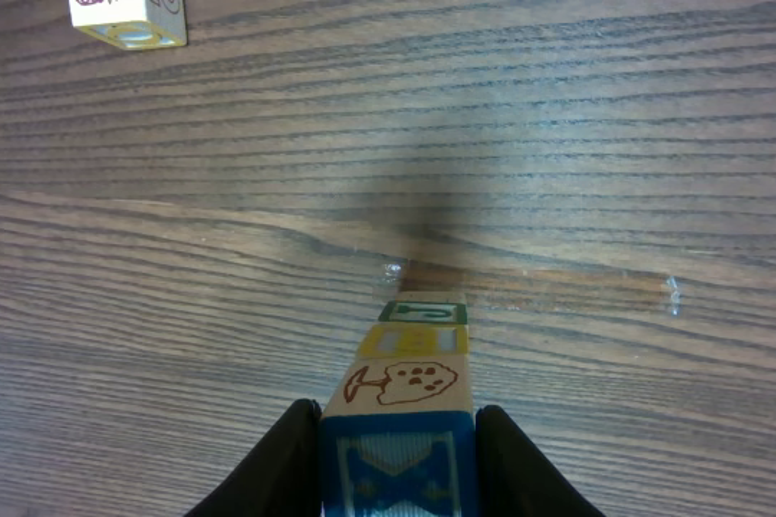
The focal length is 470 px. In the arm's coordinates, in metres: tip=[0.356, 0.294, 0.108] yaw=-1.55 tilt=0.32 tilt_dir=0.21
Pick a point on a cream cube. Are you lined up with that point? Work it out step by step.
Cream cube: pixel (135, 23)
Spot straight below the gripper: (412, 427)
Error right in the image ≈ -0.114 m
Error up in the image ≈ 0.114 m
Image right, in the arm's axes = (cos(yaw), sin(yaw)) = (cos(-1.55), sin(-1.55)) = (0.021, -1.000)
Image up, in the arm's axes = (-sin(yaw), cos(yaw)) = (1.000, 0.021)
Move = error right × image right + error up × image up = -0.114 × (0.021, -1.000) + 0.114 × (1.000, 0.021) = (0.112, 0.116) m
New position = tip + move = (0.356, 0.294) + (0.112, 0.116) = (0.468, 0.410) m
Distance to move = √(0.112² + 0.116²) = 0.161 m
Lined up (within 0.02 m)? 0.161 ≥ 0.02, so no
